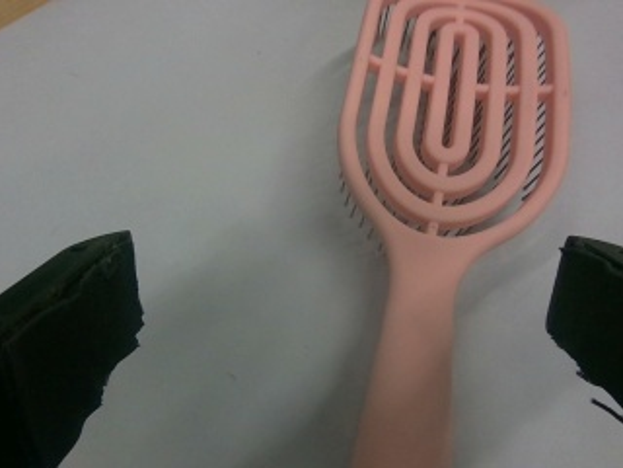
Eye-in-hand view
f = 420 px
Which sits closer to the camera, the pale table seen at [135, 125] or the pink hairbrush seen at [437, 195], in this frame?
pink hairbrush
Depth check: which is nearer the camera, pixel [100, 428] or pixel [45, 145]?
pixel [100, 428]
Figure out whether pixel [594, 338] or pixel [154, 334] is nearer the camera.
pixel [594, 338]
